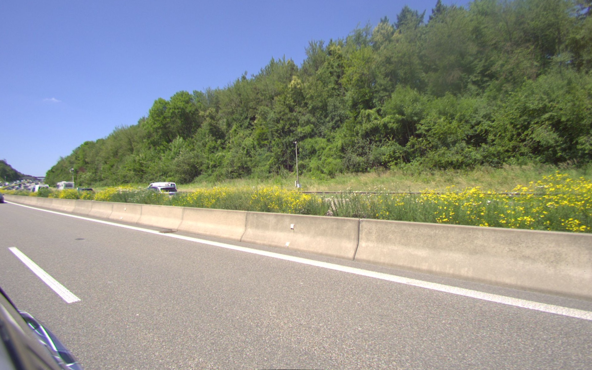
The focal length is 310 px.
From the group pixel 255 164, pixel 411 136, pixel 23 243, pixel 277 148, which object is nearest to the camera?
pixel 23 243

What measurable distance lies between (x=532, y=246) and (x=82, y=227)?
1450 centimetres

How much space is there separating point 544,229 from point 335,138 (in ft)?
114

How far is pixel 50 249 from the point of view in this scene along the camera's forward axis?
7.74 meters

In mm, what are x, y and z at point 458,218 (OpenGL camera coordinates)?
(3093, -624, -5705)

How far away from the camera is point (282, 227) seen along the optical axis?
749cm

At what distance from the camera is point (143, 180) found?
261 feet

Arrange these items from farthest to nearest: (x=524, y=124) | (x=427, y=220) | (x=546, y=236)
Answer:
1. (x=524, y=124)
2. (x=427, y=220)
3. (x=546, y=236)

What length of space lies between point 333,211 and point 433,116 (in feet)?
85.3

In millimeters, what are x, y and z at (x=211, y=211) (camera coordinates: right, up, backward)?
(-2526, -843, -9658)

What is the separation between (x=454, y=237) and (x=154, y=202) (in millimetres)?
13036

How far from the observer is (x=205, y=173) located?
59965mm

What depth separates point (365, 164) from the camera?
35.5 m

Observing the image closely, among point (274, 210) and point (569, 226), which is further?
point (274, 210)

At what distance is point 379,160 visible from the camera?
1320 inches

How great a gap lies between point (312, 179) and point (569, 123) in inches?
957

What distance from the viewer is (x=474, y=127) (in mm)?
30918

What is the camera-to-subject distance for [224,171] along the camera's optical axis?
52.4 meters

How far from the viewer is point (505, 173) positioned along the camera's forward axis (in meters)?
25.0

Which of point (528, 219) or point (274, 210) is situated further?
point (274, 210)

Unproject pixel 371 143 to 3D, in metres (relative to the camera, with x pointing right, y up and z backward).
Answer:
(9.66, 4.71, -36.95)

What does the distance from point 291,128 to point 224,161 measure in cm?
1483

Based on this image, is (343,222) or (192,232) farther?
(192,232)
